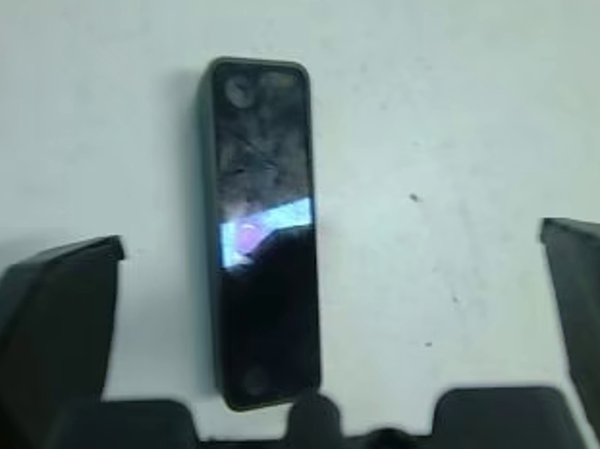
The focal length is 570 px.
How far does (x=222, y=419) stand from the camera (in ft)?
0.518

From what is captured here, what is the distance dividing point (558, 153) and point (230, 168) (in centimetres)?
12.3

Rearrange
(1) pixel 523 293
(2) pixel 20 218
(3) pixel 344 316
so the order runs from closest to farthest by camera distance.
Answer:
1. (2) pixel 20 218
2. (3) pixel 344 316
3. (1) pixel 523 293

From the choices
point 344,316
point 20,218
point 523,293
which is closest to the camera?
point 20,218

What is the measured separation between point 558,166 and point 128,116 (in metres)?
0.146

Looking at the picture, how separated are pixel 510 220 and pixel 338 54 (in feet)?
0.266

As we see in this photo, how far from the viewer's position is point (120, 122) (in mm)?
150

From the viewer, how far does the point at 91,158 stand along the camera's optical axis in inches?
5.82

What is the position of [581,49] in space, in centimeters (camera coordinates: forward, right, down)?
(20.7, 10.2, -6.3)

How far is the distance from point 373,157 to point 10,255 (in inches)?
4.03

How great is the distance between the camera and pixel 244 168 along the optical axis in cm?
15.1

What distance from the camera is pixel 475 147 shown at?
19.0 cm

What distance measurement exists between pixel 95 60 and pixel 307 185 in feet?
0.202

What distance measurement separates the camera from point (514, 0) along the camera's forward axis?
196 mm

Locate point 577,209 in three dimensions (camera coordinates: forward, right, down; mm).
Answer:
(206, 102, -6)

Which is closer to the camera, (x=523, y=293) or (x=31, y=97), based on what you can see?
(x=31, y=97)

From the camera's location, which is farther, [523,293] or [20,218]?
[523,293]

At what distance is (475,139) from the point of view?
19.0 cm

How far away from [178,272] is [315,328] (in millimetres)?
40

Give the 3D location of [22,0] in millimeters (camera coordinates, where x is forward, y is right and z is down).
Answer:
(144, -66, -53)

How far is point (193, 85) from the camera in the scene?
0.516 feet

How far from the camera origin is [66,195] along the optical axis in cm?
14.5
